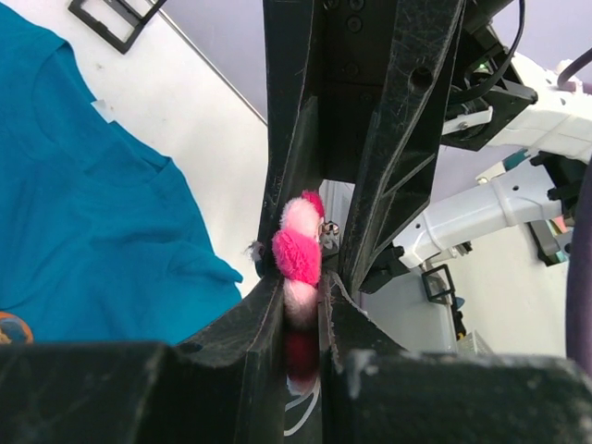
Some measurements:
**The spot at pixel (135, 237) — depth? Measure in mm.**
Around 389 mm.

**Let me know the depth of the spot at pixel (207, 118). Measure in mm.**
Around 571 mm.

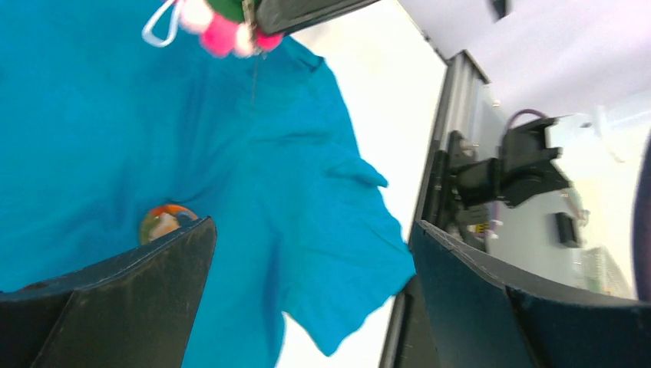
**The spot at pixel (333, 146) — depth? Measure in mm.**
Around 352 mm.

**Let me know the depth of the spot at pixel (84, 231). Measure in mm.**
Around 207 mm.

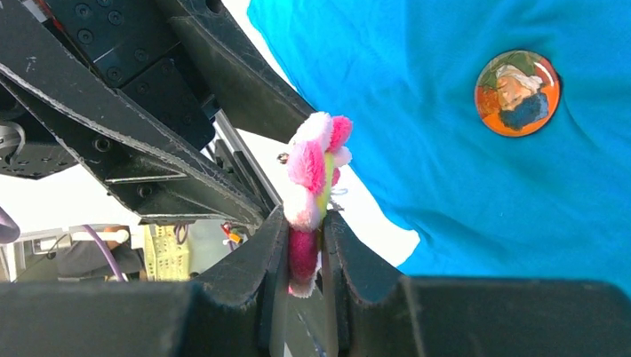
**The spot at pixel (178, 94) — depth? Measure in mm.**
Around 182 mm.

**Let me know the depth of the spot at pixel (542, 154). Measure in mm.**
Around 188 mm.

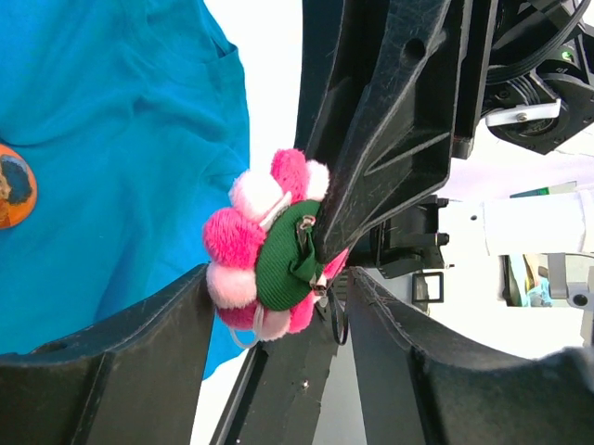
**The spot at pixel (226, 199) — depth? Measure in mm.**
Around 348 mm.

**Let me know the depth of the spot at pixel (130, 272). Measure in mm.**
Around 251 mm.

